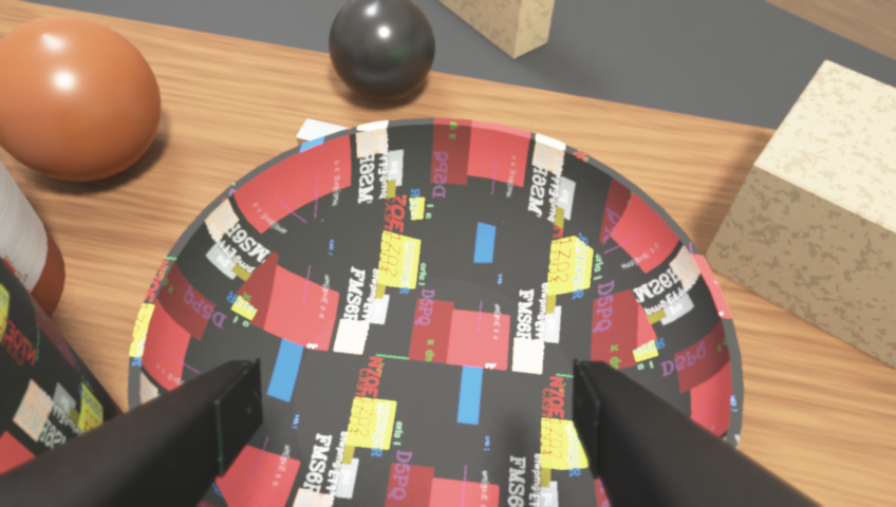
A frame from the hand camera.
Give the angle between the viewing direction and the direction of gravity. 37°
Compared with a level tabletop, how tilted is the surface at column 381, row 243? 39°
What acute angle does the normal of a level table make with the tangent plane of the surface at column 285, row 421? 57°
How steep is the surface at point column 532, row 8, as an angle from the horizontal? 90°
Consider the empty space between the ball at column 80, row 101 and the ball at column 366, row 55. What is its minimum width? 0.07 m
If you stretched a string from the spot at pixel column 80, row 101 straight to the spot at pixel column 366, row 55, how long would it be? 0.10 m
